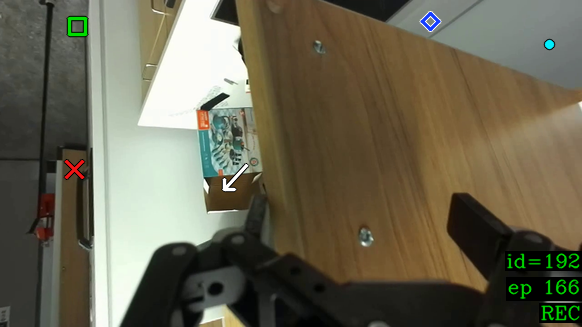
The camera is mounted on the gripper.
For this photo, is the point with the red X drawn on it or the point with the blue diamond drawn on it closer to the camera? point with the blue diamond drawn on it
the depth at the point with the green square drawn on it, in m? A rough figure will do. 2.1
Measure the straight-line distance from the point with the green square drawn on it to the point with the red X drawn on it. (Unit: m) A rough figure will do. 1.9
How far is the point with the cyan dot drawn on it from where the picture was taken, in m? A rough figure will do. 0.8
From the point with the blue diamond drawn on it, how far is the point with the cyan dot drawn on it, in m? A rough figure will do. 0.3
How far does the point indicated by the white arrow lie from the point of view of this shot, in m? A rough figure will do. 1.3
